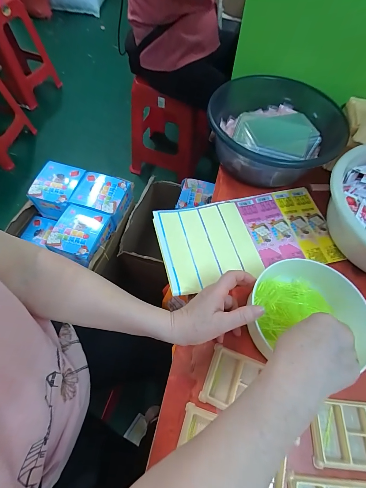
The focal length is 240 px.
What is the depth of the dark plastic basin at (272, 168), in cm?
50.4
